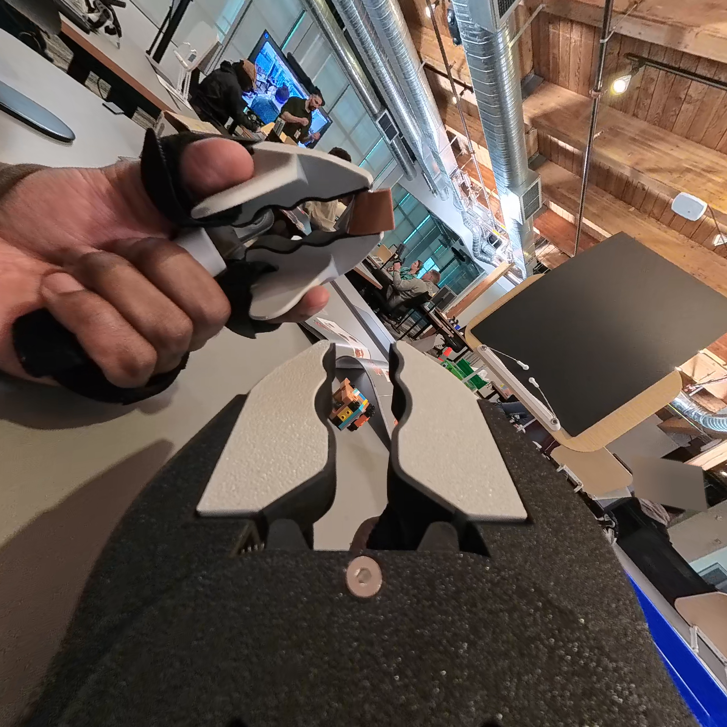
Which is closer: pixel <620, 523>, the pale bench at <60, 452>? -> pale bench at <60, 452>
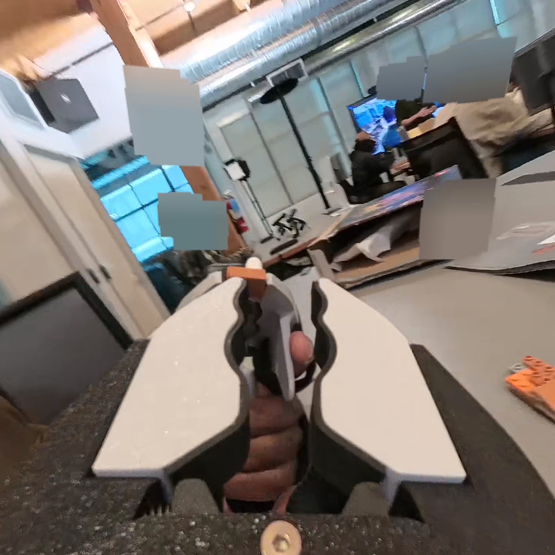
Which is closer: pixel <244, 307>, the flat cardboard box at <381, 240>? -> pixel <244, 307>
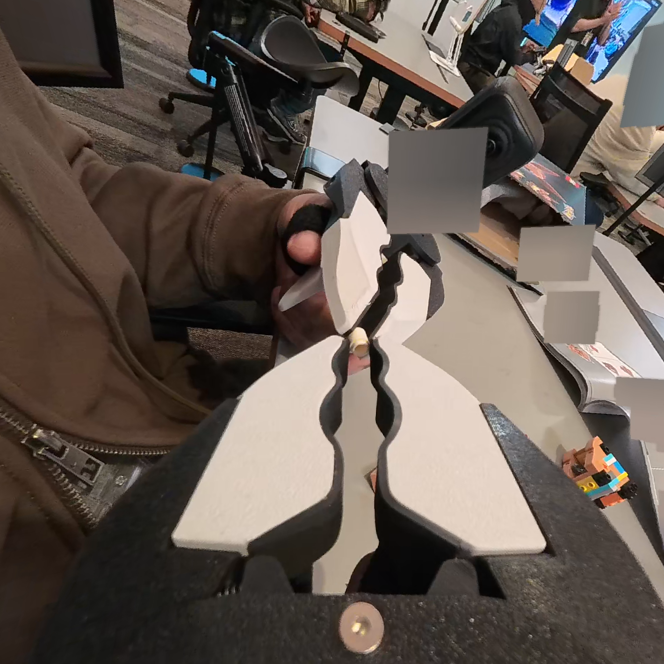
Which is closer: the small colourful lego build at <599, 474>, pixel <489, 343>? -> small colourful lego build at <599, 474>
